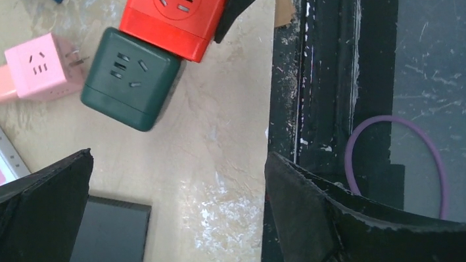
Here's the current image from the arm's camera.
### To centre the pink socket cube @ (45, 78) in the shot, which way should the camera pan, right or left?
left

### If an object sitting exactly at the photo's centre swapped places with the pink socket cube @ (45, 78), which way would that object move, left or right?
left

